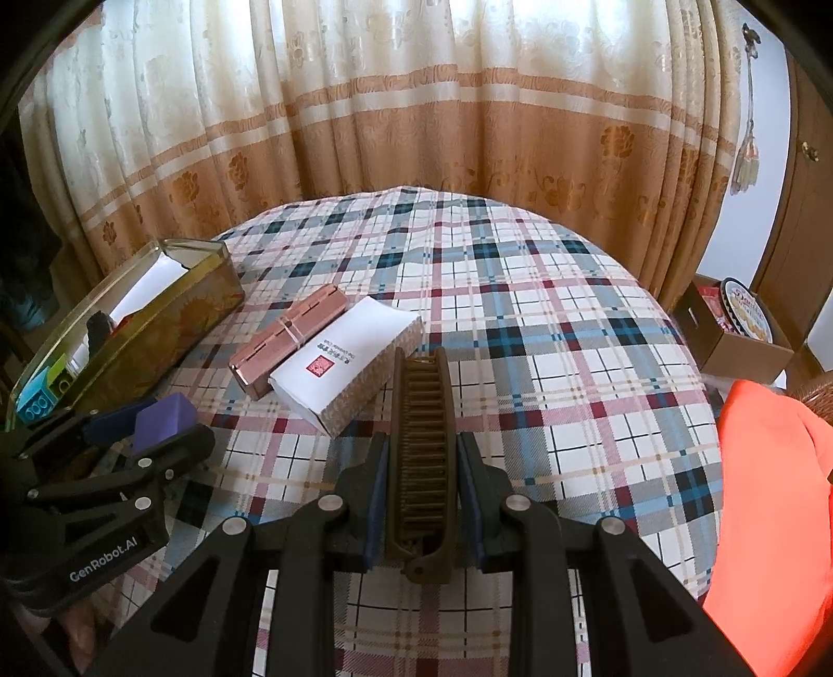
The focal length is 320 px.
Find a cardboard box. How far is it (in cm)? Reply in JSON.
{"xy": [342, 367], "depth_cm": 14.7}
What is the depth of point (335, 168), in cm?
50.7
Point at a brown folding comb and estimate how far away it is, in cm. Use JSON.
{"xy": [420, 534], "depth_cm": 9.2}
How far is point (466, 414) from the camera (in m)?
0.152
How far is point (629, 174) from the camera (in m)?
0.479
